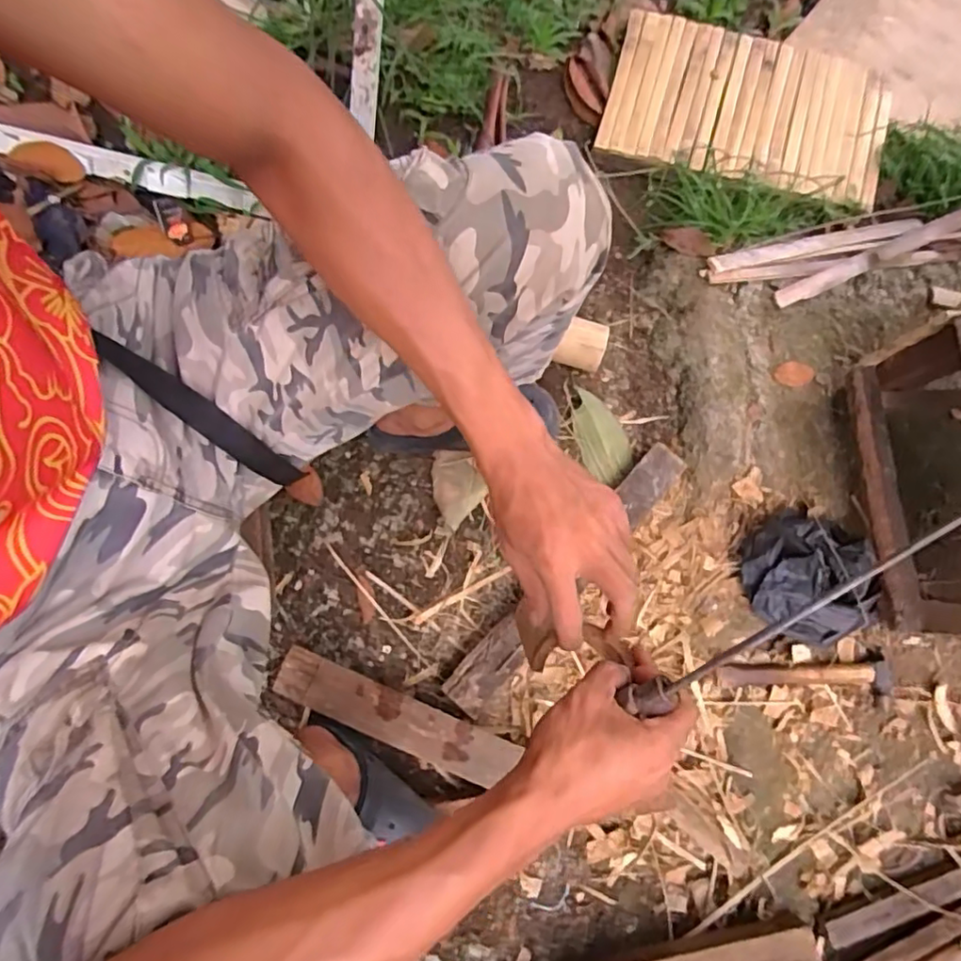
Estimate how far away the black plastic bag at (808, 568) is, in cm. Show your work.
Opposite edges: (741, 587), (877, 587)
Actual span across the line of sight ~ 18.6 cm
Apparent span = 877 - 741 = 136 px
Focal length ~ 600 px
Depth = focal length * actual span / apparent span = 600 * 18.6 / 136 = 82.1 cm
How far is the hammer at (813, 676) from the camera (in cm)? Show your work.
Opposite edges: (722, 666), (892, 685)
Actual span across the line of sight ~ 23.3 cm
Apparent span = sqrt((892 - 722)**2 + (685 - 666)**2) = 171 px
Depth = focal length * actual span / apparent span = 600 * 23.3 / 171 = 81.8 cm
